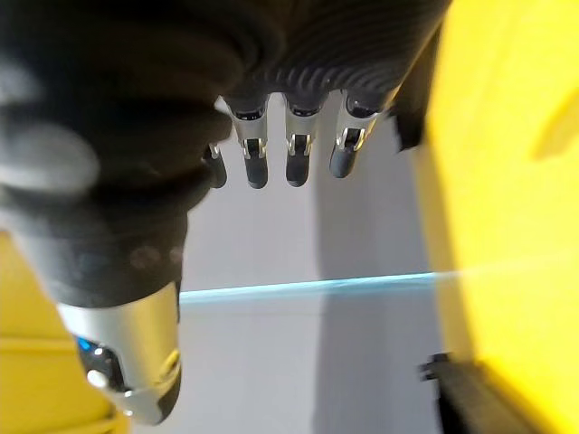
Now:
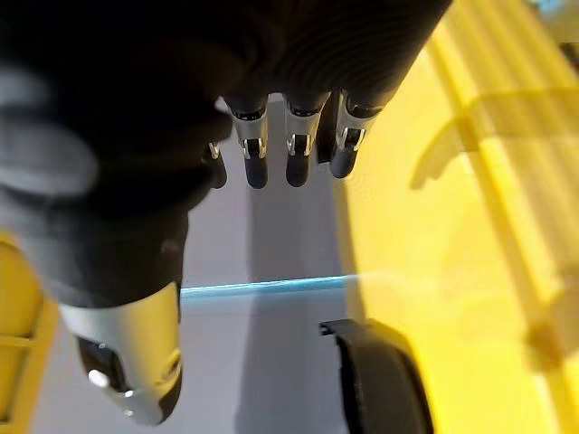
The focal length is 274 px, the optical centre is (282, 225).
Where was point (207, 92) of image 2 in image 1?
on the gripper
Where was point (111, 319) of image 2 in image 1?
on the gripper
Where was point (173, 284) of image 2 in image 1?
on the gripper
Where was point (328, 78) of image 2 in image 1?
on the gripper
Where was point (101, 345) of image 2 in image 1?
on the gripper
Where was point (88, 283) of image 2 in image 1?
on the gripper
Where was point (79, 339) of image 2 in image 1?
on the gripper
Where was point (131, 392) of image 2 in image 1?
on the gripper
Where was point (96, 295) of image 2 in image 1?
on the gripper
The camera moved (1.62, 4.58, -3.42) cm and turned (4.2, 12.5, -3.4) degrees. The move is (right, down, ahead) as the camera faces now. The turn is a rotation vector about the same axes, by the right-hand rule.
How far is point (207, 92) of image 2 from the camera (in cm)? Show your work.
In image 1: it moves with the camera, so can't triangulate
Depth by eye ~ 5.0 cm
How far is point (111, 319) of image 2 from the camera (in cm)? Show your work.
In image 1: it moves with the camera, so can't triangulate
Depth by eye ~ 8.1 cm
